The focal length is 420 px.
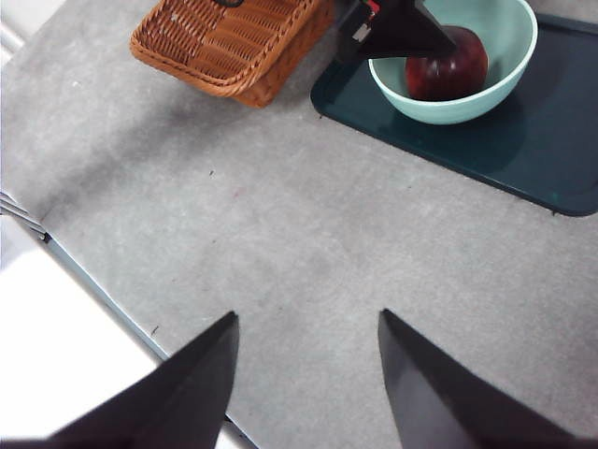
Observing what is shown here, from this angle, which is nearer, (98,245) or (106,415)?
(106,415)

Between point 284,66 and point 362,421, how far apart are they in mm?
323

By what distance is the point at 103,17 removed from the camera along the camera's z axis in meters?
0.621

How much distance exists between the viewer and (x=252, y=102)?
42.5cm

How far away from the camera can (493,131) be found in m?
0.335

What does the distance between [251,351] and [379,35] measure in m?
0.252

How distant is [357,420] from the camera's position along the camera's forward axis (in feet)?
0.930

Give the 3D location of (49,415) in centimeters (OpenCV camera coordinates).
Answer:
(-22.1, 16.6, 36.4)

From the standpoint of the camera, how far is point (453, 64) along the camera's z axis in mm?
309

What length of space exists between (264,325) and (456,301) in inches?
5.72

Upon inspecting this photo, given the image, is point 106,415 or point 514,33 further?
point 514,33

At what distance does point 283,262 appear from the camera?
0.352 m

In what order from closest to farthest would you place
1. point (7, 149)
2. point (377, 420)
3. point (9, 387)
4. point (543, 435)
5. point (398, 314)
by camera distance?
point (543, 435)
point (377, 420)
point (398, 314)
point (9, 387)
point (7, 149)

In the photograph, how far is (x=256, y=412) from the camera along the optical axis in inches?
12.09

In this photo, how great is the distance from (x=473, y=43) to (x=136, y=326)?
358 millimetres

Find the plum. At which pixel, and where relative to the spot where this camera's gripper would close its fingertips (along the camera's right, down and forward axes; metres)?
(448,68), offset (0.103, -0.143, 0.187)

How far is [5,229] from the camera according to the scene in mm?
492

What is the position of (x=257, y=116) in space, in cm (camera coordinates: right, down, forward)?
(-5.0, -11.0, 43.4)
